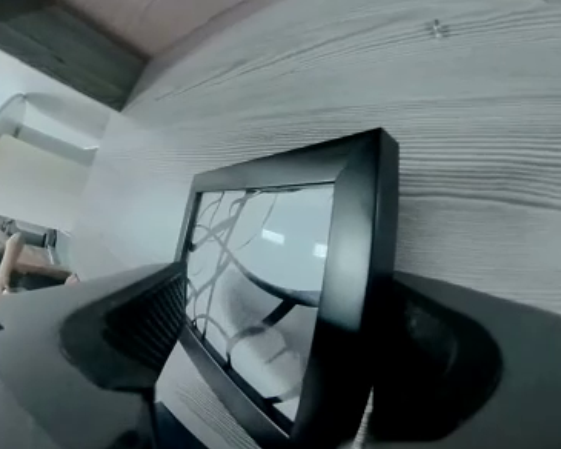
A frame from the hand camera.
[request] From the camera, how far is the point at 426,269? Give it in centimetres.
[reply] 10
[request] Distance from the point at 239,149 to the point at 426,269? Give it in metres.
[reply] 0.15
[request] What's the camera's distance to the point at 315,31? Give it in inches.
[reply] 6
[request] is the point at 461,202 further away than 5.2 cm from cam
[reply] yes
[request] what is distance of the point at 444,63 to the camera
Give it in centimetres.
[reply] 9
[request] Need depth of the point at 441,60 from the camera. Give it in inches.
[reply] 4
